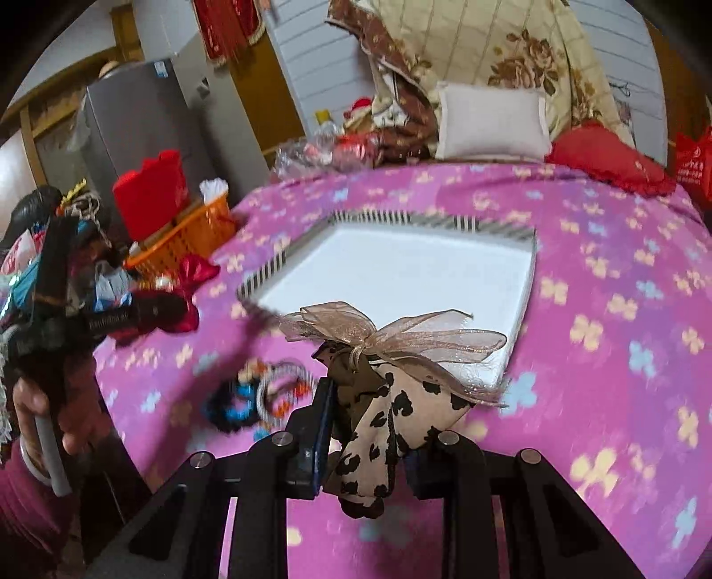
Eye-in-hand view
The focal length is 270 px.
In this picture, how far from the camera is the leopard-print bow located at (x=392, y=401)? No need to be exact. Approx. 10 cm
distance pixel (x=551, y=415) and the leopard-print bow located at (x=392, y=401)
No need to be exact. Approx. 15 cm
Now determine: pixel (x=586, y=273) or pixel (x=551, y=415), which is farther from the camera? Pixel (x=586, y=273)
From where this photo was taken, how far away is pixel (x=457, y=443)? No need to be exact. Approx. 8 cm
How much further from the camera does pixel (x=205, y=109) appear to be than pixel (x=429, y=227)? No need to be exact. Approx. 82 cm
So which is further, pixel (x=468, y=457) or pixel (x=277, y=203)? Pixel (x=277, y=203)
